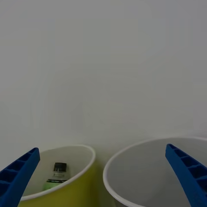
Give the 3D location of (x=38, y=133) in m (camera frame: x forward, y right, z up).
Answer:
(0.467, -0.181, -0.084)

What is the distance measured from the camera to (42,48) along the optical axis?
0.413m

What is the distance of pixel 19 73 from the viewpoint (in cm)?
45.3

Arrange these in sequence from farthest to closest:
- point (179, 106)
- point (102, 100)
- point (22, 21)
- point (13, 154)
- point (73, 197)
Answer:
point (13, 154)
point (22, 21)
point (102, 100)
point (179, 106)
point (73, 197)

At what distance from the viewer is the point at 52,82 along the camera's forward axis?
418mm

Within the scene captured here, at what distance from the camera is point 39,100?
17.44 inches

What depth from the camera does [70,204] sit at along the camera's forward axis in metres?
0.280

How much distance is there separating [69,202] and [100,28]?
335 mm

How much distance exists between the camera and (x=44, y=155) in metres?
0.434

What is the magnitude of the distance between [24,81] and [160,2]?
0.369 m

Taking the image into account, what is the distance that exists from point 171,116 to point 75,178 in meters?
0.212

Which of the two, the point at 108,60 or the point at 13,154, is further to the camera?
the point at 13,154

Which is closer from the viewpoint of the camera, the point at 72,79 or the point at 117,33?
the point at 117,33

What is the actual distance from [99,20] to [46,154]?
1.137 feet

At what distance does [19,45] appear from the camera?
439mm

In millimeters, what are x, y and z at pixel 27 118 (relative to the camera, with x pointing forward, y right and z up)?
(469, -211, -41)

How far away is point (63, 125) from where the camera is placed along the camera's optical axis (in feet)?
1.406
